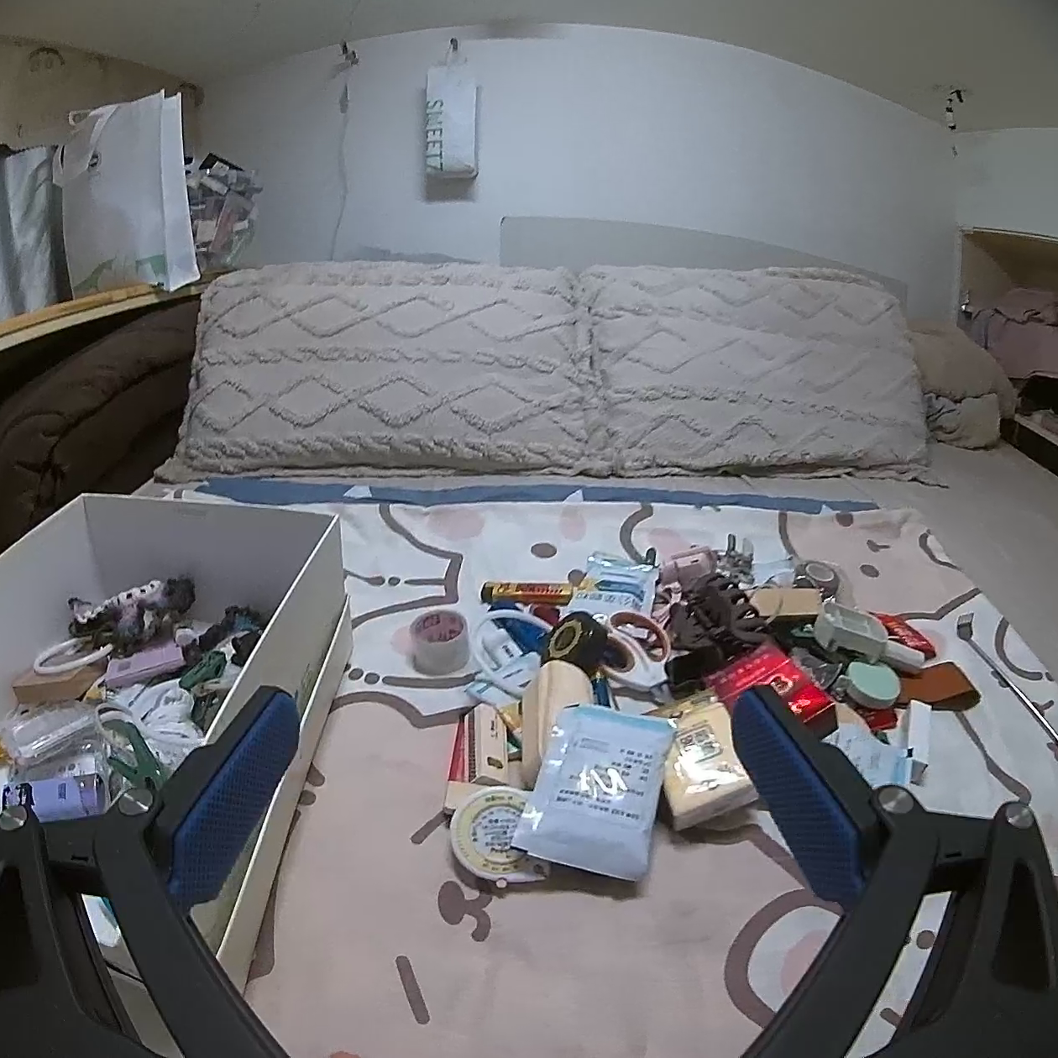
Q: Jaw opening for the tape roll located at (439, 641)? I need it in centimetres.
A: Roughly 4.3 cm.
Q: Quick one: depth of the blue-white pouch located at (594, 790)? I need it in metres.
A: Somewhere near 0.240 m.
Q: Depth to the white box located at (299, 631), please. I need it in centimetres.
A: That's 27.5 cm.
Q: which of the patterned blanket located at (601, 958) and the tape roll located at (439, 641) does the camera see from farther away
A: the tape roll
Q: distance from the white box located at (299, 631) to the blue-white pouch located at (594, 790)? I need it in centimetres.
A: Just about 18.4 cm.
